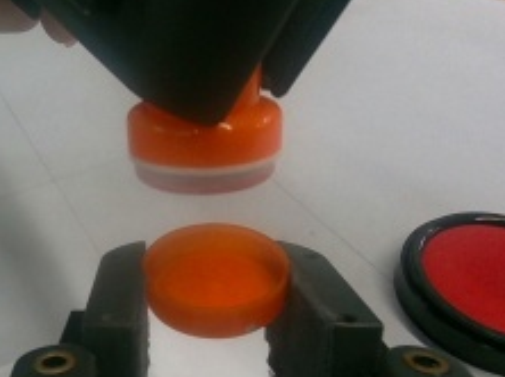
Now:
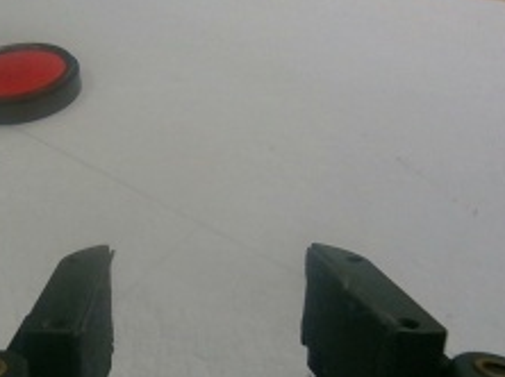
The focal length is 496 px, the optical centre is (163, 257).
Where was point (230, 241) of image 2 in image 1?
out of view
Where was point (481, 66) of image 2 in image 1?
out of view
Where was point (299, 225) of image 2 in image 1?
out of view
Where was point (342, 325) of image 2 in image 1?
on the gripper
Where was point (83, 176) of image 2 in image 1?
out of view
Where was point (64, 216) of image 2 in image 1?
out of view
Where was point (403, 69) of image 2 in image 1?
out of view
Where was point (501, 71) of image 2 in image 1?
out of view
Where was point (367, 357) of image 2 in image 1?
on the gripper
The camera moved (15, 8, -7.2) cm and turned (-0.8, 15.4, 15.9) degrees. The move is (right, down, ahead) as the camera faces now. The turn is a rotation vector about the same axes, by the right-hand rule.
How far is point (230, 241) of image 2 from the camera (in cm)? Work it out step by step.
Same point in image 1: out of view, so can't triangulate
Depth ≈ 19.0 cm
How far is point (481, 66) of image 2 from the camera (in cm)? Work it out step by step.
Same point in image 1: out of view, so can't triangulate
Depth ≈ 27.2 cm
